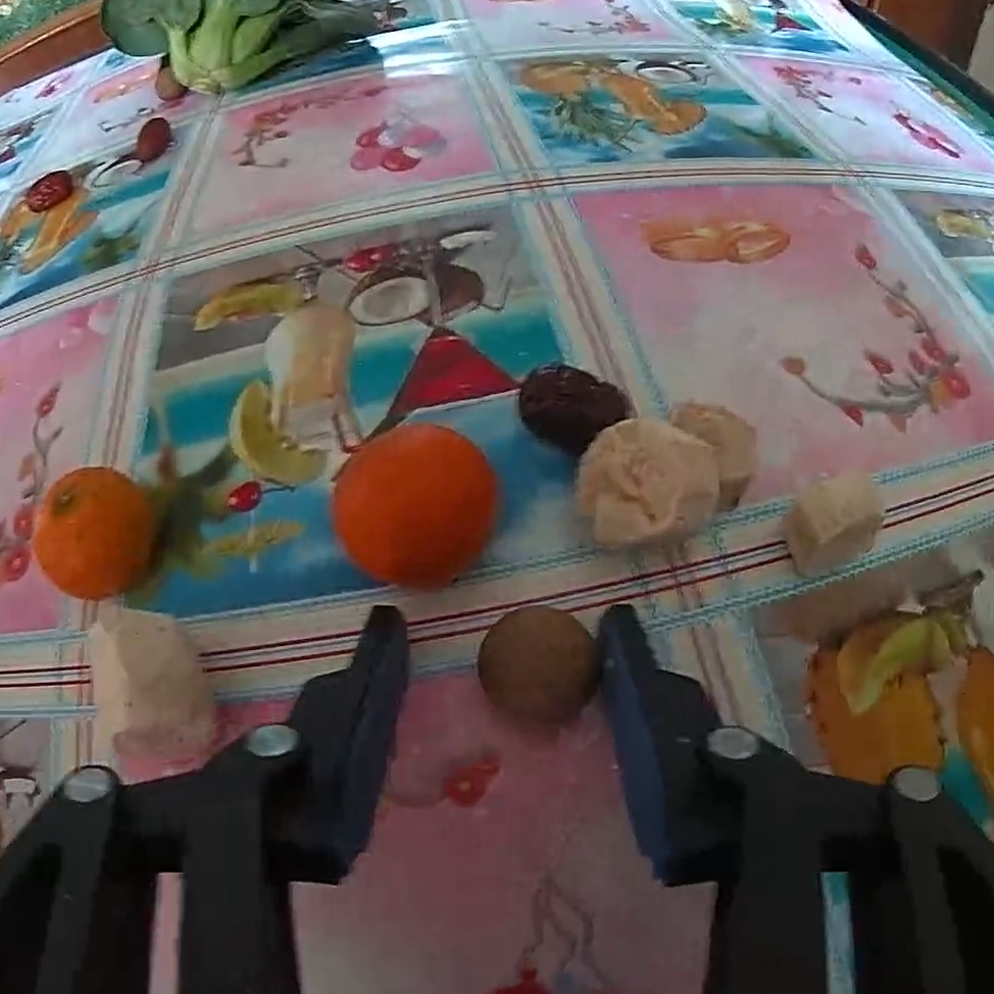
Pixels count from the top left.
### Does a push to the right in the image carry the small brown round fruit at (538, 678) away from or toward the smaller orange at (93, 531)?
away from

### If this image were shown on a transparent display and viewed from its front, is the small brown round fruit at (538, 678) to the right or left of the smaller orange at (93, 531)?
right

